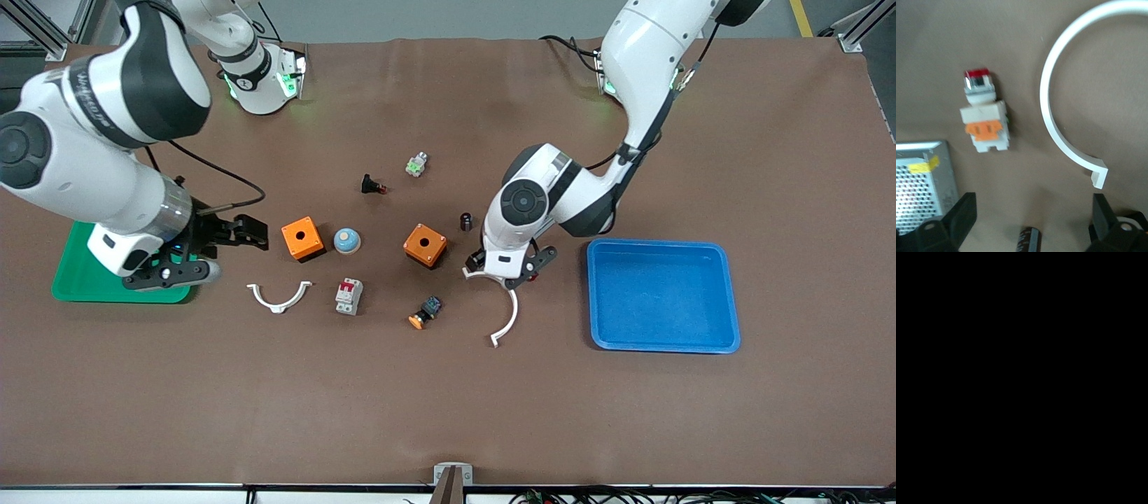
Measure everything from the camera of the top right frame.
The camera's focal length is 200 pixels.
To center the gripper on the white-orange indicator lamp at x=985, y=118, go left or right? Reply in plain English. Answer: From the hand's current position, the white-orange indicator lamp at x=985, y=118 is to the left.
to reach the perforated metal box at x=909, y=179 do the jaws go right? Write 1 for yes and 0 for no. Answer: 0
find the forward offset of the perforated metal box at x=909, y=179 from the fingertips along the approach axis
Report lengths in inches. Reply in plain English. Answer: Ignoring sideways offset, the perforated metal box at x=909, y=179 is ahead of the fingertips along the gripper's axis by 1.5 in.
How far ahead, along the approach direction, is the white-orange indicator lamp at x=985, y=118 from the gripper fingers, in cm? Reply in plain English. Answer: Along where the gripper points, the separation between its tips and the white-orange indicator lamp at x=985, y=118 is 3.2 cm.
